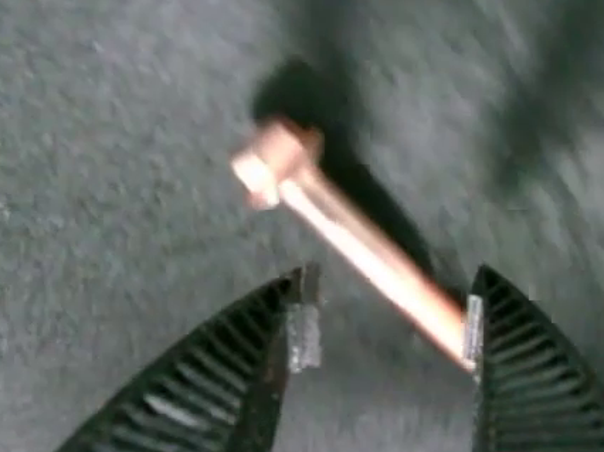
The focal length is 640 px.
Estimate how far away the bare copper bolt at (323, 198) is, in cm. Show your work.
Real size ≈ 5.8 cm
Edges: (250, 140), (455, 301)
Size in pixels = √((455 − 250)² + (301 − 140)²) = 261 px
Distance from the camera = focal length × real size / size in pixels = 640 × 5.8 / 261 = 14.2 cm
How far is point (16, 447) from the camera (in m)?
0.189
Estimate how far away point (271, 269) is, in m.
0.149
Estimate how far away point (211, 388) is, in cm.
9.6
